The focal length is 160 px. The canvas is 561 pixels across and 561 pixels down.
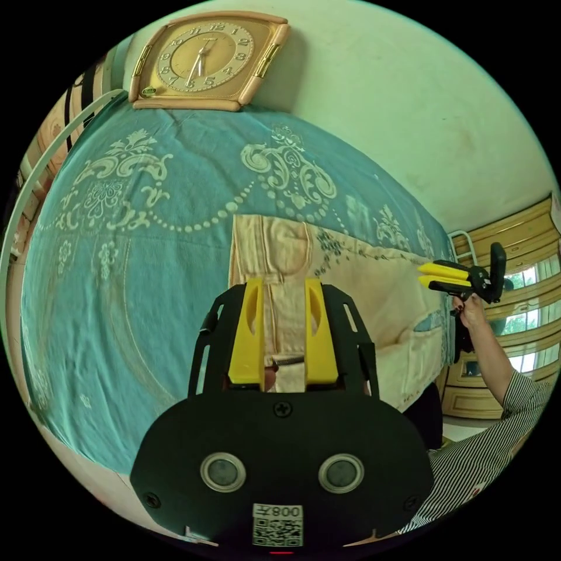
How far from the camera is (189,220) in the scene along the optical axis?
0.229 meters

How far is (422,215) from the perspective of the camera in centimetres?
74.0

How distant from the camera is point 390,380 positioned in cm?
34.8

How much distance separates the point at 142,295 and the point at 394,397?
640mm

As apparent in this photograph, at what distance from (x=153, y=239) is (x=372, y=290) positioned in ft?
1.481

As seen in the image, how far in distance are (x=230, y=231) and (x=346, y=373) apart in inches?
10.14

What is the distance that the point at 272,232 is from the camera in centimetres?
27.5

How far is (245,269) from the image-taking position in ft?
0.813

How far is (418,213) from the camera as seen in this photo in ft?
2.290

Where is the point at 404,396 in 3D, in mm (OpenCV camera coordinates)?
(399, 364, 378)

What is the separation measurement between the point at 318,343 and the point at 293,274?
0.207 metres

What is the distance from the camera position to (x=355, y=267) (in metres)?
0.350

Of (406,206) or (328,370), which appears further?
(406,206)

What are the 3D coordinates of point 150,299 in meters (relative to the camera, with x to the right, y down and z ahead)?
(-0.190, 0.019, 0.189)

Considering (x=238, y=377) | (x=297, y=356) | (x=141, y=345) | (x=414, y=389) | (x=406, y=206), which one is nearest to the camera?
(x=238, y=377)

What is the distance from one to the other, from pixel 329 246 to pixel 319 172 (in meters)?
0.237

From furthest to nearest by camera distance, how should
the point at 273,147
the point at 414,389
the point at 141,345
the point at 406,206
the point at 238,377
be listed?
1. the point at 406,206
2. the point at 414,389
3. the point at 273,147
4. the point at 141,345
5. the point at 238,377

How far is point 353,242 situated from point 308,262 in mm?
155

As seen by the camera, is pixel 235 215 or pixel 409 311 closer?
pixel 235 215

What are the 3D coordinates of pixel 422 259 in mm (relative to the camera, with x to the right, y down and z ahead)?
(619, -119, 572)

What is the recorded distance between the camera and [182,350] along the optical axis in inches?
7.70

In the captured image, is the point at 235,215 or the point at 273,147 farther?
the point at 273,147

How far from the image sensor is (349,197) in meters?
0.407
